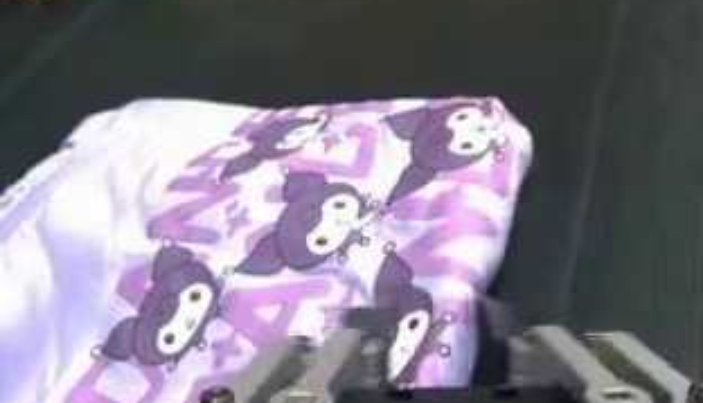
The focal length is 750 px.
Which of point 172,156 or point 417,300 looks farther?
point 172,156

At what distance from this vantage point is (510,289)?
25.0cm

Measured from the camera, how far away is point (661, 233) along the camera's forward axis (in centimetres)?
23.6

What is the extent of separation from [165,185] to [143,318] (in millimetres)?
65

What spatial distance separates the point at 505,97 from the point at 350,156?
8.7 cm

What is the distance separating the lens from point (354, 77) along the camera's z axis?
39.9cm

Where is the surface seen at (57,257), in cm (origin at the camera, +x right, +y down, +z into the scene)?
(-11.6, 2.2, 30.5)

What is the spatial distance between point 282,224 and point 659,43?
17.4 centimetres

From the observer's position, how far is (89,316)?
0.28 meters

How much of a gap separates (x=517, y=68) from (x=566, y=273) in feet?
0.42

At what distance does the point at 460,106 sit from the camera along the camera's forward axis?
0.922 feet

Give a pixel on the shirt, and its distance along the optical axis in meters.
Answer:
(262,257), 0.261 meters

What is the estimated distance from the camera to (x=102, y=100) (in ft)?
1.80

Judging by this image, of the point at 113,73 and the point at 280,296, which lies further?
the point at 113,73

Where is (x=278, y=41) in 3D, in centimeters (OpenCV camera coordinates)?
(-4.7, -10.4, 47.8)

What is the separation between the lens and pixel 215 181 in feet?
0.99

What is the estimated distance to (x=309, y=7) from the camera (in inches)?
19.44

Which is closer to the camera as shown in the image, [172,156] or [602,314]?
[602,314]
